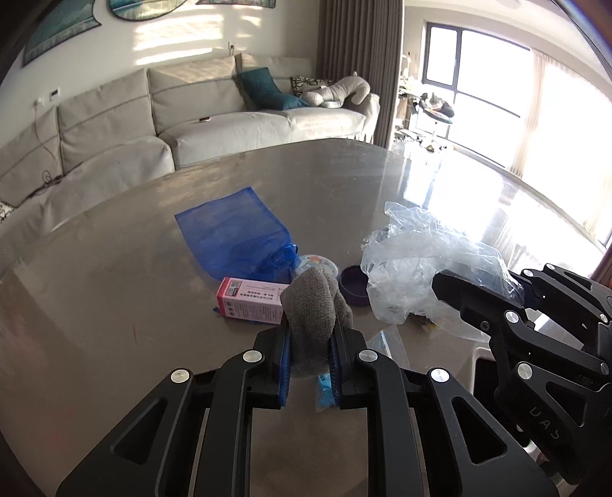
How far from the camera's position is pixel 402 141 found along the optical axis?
2749 mm

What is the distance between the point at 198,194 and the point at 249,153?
0.26m

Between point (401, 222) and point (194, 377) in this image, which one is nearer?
point (194, 377)

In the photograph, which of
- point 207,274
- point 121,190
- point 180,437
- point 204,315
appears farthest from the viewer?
point 121,190

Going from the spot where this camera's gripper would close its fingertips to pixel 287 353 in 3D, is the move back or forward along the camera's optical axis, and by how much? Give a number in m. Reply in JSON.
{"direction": "back", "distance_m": 0.048}

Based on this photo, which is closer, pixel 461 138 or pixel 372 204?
pixel 372 204

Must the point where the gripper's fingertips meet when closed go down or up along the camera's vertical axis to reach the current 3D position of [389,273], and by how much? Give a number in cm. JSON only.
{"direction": "up", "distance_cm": 2.6}

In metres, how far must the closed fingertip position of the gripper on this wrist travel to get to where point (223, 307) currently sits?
0.11

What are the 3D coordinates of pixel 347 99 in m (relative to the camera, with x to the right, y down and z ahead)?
(0.336, -1.321, 1.652)

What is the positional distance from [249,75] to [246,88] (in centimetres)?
12.1

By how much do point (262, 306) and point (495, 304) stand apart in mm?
177

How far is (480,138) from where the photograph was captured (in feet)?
8.38

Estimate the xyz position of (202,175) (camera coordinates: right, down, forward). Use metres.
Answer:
(-0.246, -0.190, 0.491)

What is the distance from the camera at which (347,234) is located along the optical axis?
0.34 meters

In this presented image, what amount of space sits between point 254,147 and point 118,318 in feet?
3.96

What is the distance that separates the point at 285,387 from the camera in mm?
69

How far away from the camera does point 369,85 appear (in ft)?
5.21

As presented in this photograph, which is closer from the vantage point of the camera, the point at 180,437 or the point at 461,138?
the point at 180,437

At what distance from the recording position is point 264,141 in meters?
1.22

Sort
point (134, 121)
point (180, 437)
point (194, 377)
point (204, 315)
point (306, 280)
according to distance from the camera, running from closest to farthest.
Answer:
point (180, 437) < point (194, 377) < point (306, 280) < point (204, 315) < point (134, 121)

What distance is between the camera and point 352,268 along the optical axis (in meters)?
0.27

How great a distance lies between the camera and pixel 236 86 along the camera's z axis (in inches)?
56.33

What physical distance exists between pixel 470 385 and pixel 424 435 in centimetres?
18.2

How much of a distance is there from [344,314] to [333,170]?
48.3cm

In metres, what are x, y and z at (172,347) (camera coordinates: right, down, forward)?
(-0.131, 0.088, 0.190)

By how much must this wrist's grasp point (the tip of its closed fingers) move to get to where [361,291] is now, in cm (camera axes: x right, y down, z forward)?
(5.9, 0.3, 12.2)

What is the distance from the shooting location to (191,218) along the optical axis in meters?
0.28
